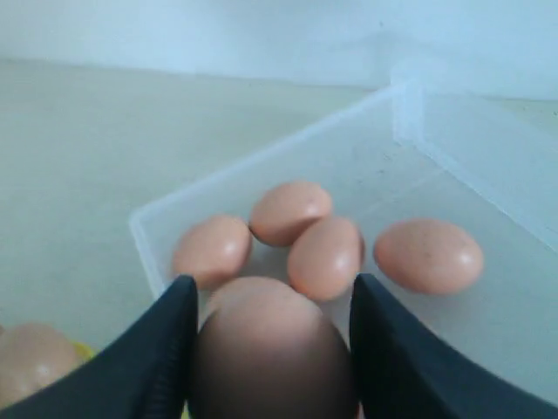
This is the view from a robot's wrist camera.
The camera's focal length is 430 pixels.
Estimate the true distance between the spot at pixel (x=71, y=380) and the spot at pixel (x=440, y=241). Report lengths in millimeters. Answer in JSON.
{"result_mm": 208}
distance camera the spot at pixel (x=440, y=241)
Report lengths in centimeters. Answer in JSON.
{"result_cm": 23.8}
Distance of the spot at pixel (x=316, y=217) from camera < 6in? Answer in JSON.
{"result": false}
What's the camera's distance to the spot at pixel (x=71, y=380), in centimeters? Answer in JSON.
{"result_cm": 7.1}
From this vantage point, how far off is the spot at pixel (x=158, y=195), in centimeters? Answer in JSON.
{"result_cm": 38.2}
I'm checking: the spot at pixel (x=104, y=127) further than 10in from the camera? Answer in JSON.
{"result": true}
